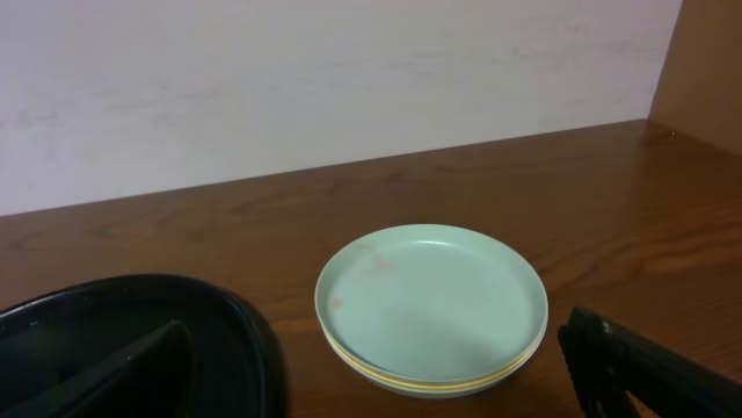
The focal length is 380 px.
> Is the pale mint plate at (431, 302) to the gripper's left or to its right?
Right
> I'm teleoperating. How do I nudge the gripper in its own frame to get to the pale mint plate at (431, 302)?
Right by 0.055 m, down by 0.143 m, forward by 0.196 m
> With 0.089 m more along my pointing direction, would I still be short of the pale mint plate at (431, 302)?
Yep
